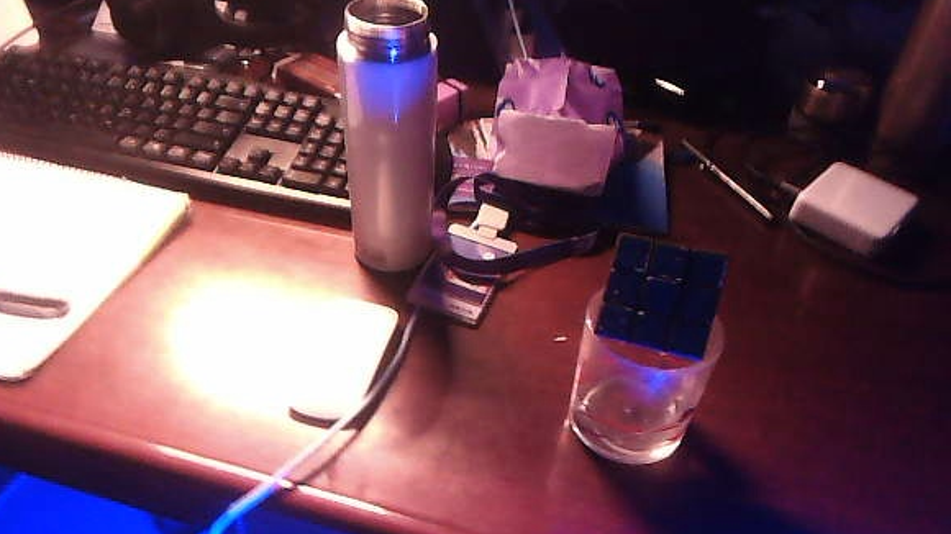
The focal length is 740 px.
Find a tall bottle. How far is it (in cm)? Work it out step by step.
Location: (384, 45)
Edge pixels: (346, 132), (433, 132)
Span in pixels = 433 - 346 = 87 px
Physical span: about 6.1 cm
Depth = focal length * physical span / span in pixels = 740 * 6.1 / 87 = 51.9 cm
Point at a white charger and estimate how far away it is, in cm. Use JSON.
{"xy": [850, 207], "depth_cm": 62.6}
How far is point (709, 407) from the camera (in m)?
0.506
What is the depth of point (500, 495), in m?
0.452
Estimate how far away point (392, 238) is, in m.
0.578
